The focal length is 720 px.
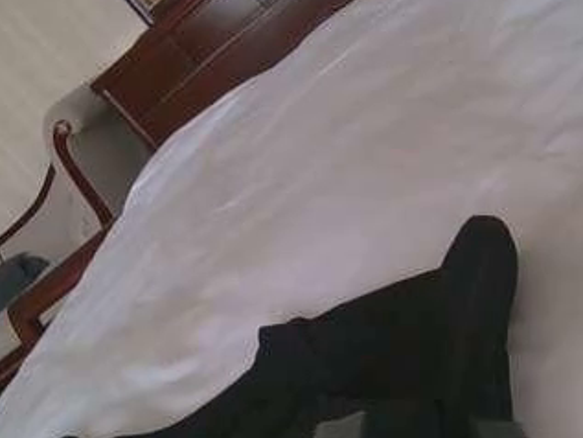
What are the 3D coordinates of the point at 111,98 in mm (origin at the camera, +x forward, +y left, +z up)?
(2978, 696, 469)

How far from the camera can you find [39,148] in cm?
351.6

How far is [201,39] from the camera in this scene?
2.858m

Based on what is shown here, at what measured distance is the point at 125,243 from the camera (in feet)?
3.224

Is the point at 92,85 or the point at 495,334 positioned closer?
the point at 495,334

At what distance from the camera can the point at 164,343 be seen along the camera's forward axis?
0.540 meters

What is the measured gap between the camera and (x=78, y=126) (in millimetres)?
2796

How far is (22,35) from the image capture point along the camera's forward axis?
10.950 feet

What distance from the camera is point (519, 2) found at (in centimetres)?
58.0

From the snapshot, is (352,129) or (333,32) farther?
(333,32)

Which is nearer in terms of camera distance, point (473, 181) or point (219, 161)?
point (473, 181)

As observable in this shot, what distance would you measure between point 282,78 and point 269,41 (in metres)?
1.710

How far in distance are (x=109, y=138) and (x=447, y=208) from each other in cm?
279.3

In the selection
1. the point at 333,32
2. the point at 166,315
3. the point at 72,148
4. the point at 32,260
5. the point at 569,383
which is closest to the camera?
the point at 569,383

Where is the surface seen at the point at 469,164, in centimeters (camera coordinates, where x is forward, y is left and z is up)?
(43.0, -10.8, 3.3)

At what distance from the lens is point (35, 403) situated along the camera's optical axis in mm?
664

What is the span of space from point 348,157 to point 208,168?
39.8cm

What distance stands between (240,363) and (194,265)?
0.222m

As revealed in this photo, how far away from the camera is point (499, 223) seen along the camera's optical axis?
322 millimetres

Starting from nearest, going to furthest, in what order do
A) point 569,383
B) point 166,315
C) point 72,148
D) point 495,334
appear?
point 569,383, point 495,334, point 166,315, point 72,148

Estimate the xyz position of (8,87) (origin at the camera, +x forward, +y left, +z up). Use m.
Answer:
(3.431, 1.247, 0.580)

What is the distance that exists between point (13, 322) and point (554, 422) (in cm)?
168.8

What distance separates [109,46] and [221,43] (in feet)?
2.320
